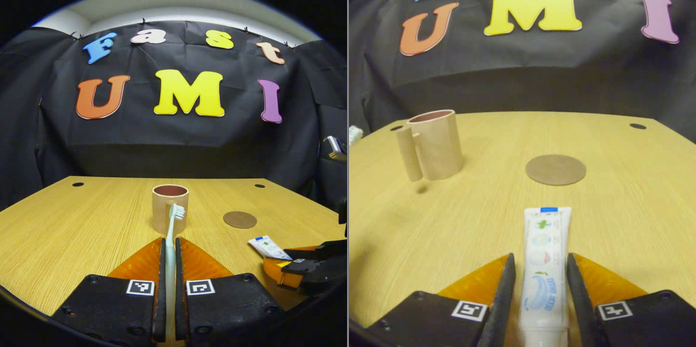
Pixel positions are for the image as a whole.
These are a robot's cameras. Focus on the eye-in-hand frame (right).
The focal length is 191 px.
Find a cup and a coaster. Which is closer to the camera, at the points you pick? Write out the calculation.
Cup: at (435, 144), depth ≈ 23.7 cm
Coaster: at (555, 169), depth ≈ 29.5 cm
Compare the depths: 23.7 < 29.5
Closer: cup
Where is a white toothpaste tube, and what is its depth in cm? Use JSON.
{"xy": [545, 237], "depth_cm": 16.3}
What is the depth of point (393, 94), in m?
0.637
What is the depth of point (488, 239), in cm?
17.1
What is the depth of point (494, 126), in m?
0.497
